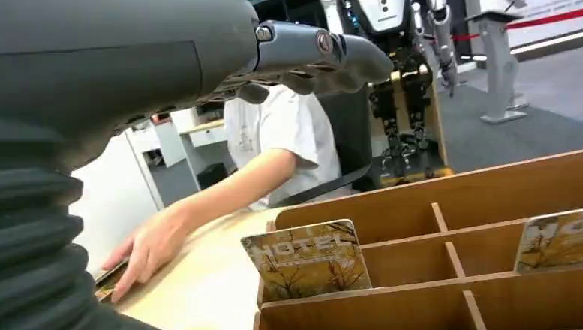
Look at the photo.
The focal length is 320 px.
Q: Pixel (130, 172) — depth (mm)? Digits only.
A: 587
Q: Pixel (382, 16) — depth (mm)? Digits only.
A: 1712
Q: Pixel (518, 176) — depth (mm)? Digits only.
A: 171
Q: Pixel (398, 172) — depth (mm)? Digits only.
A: 2265
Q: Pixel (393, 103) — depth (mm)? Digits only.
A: 1993
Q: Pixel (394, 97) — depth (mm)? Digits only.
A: 2007
